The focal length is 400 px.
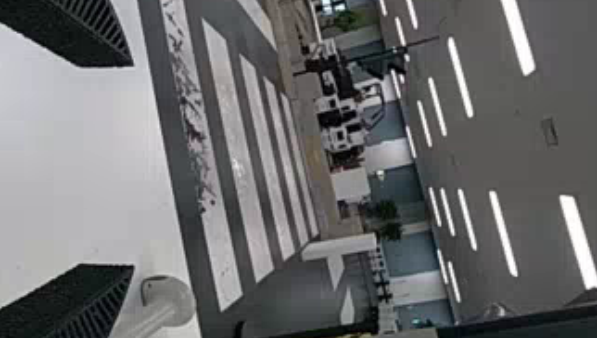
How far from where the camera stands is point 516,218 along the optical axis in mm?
5337

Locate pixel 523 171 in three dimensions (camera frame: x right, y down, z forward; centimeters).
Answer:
(253.7, 3.0, 468.5)

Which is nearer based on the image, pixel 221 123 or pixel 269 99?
pixel 221 123

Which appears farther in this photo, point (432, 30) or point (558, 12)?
point (432, 30)

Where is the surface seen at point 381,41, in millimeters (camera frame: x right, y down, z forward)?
(2742, -4271, 13618)

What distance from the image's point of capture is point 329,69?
872.5 centimetres

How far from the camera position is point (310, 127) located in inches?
305.56

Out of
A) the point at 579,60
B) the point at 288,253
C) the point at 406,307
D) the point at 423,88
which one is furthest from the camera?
the point at 406,307

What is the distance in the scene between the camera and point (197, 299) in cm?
219.6

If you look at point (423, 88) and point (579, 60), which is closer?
point (579, 60)

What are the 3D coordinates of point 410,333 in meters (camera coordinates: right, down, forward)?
(0.764, 1.127, 2.817)

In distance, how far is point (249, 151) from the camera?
3834 millimetres

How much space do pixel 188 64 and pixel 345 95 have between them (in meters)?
7.653

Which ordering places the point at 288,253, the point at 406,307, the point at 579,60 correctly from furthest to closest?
the point at 406,307
the point at 288,253
the point at 579,60

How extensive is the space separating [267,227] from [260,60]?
2447 millimetres

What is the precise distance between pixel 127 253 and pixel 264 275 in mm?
2976

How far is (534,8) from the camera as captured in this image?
3489 millimetres

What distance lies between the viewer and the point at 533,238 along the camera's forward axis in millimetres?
4893

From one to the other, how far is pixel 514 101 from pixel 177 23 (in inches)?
141.08

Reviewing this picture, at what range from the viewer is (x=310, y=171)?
7136mm

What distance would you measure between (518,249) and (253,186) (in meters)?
3.985

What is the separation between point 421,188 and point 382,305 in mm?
4116

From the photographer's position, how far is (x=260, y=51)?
17.598 feet
